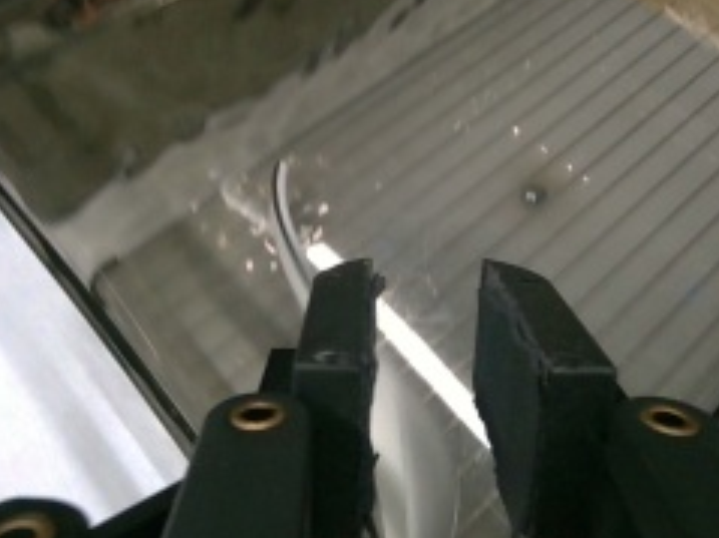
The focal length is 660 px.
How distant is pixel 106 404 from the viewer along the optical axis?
184mm

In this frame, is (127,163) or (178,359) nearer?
(178,359)

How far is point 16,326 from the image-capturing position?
0.652ft

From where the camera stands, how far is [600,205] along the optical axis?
21.0 centimetres

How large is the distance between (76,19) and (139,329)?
0.089 metres

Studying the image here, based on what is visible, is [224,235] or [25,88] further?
[224,235]

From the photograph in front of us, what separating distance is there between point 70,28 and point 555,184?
0.153 m

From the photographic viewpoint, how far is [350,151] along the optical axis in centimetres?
22.8

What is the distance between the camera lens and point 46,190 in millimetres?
210

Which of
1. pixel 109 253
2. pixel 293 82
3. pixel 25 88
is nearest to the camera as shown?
pixel 25 88

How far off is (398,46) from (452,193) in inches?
2.73

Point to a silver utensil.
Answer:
[410,473]

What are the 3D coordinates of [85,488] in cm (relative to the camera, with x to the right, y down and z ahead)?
(-7.2, 5.8, 17.3)

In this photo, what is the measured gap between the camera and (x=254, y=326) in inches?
7.68

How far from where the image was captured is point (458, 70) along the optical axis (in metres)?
0.245

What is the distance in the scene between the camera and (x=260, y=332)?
19.4 centimetres

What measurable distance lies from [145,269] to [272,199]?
0.046 m

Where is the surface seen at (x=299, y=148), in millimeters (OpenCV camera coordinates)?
(-21, -42, 229)
